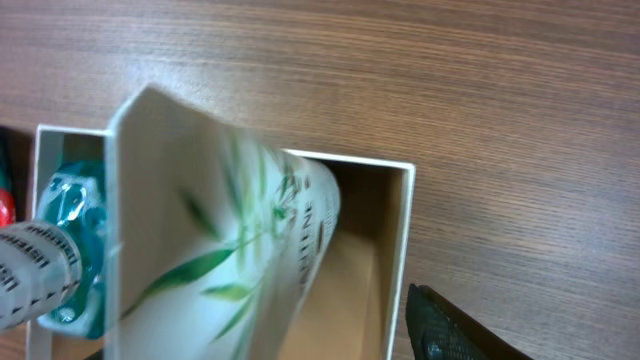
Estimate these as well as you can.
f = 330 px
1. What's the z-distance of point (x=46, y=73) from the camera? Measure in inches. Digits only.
11
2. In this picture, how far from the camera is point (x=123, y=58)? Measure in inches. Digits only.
10
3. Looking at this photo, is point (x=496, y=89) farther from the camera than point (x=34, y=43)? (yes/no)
no
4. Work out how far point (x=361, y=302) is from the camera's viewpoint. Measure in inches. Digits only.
10
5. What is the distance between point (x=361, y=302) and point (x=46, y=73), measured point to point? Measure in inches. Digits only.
13
